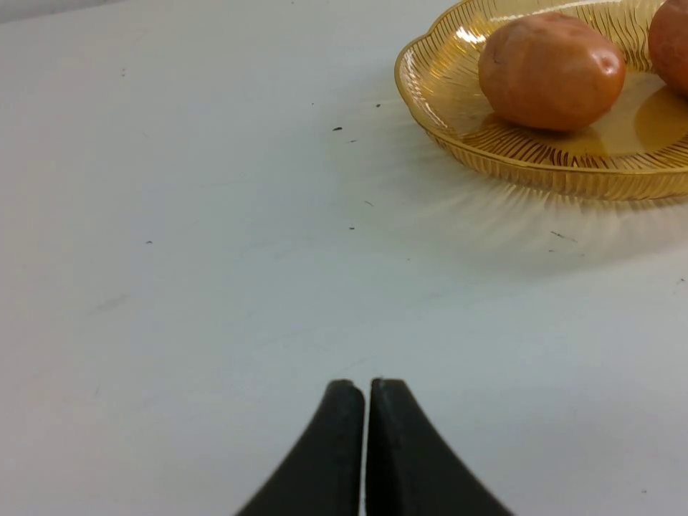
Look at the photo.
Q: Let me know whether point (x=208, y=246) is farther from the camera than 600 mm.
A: no
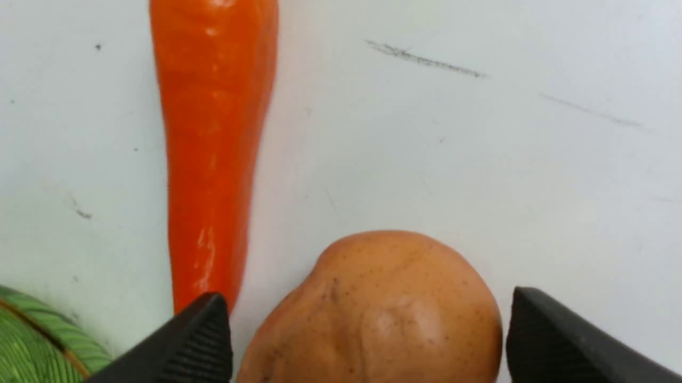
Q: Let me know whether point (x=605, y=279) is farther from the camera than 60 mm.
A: yes
